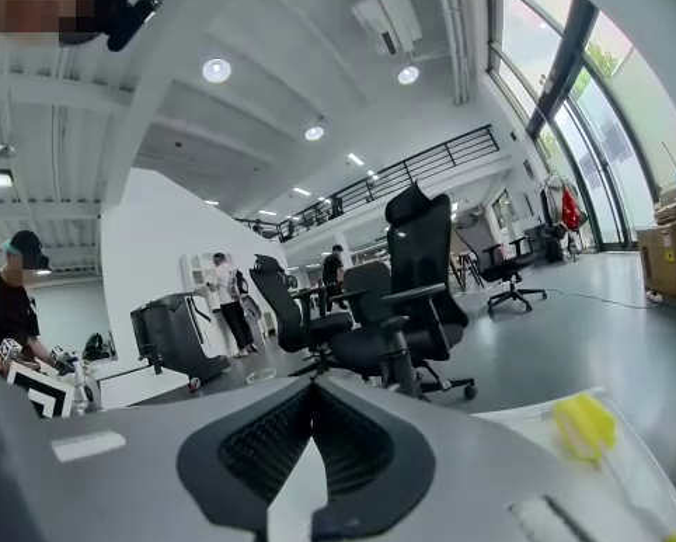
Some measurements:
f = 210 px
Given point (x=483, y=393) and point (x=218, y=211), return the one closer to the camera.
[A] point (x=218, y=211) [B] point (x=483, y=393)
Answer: [B] point (x=483, y=393)
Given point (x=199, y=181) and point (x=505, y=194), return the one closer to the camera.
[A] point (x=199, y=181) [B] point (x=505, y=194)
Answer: [B] point (x=505, y=194)
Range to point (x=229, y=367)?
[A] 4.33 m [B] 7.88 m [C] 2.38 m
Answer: [C] 2.38 m
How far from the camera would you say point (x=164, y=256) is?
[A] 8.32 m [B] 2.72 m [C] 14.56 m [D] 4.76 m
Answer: [B] 2.72 m
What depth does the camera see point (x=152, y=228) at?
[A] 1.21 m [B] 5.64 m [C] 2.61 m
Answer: [C] 2.61 m
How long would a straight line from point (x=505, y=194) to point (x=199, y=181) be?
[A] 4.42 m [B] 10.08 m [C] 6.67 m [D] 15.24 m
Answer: [B] 10.08 m
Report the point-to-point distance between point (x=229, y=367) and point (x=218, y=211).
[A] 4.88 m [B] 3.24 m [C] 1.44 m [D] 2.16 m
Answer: [B] 3.24 m
